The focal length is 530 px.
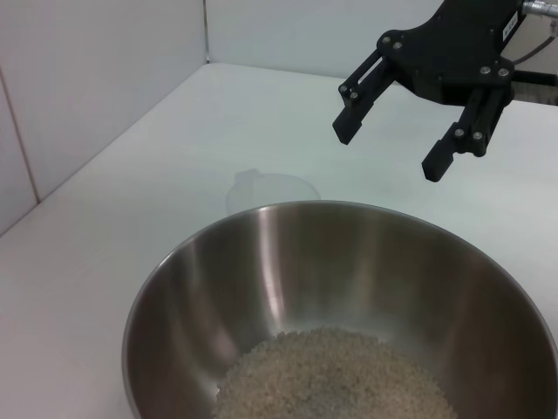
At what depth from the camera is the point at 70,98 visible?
1.716ft

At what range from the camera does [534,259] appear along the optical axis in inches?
17.89

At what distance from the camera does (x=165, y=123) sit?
0.647 metres

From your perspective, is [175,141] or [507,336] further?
[175,141]

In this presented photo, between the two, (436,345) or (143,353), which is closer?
(143,353)

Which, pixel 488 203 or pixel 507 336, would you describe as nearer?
pixel 507 336

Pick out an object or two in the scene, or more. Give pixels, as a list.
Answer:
- small clear cup (271, 187)

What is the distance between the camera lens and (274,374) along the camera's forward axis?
1.162ft

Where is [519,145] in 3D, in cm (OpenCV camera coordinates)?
(28.0, -7.6, 61.0)

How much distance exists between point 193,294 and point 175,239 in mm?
149

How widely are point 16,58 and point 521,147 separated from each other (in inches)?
20.58

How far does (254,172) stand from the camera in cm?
56.2

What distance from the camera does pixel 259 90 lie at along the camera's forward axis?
2.381 feet

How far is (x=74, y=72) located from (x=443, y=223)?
38.1 centimetres

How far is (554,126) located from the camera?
2.124ft

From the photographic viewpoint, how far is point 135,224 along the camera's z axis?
48.9cm

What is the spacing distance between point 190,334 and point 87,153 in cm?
31.3

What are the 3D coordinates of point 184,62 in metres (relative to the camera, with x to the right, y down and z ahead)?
(-0.123, -0.207, 0.738)
